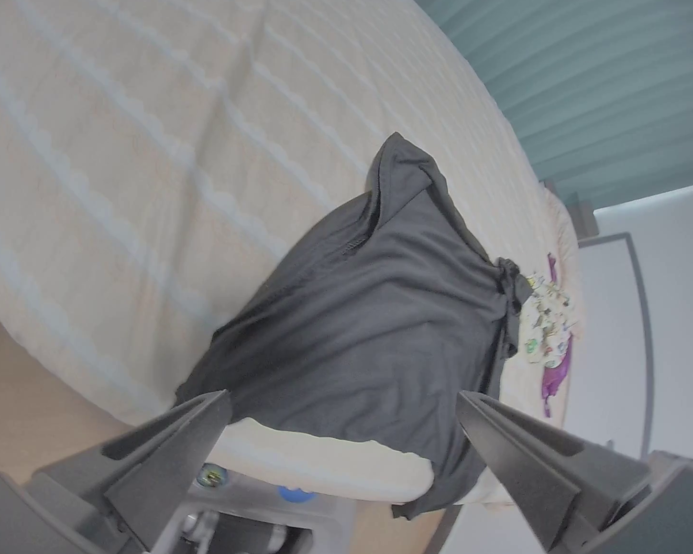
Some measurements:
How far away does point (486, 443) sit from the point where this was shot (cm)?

6.7

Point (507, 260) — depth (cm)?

47.2

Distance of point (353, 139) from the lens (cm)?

28.0

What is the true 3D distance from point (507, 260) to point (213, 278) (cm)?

53.6

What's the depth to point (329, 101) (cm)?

26.8

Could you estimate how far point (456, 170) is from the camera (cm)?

43.6

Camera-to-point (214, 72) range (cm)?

18.1

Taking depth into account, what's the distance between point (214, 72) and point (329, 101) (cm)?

14.0

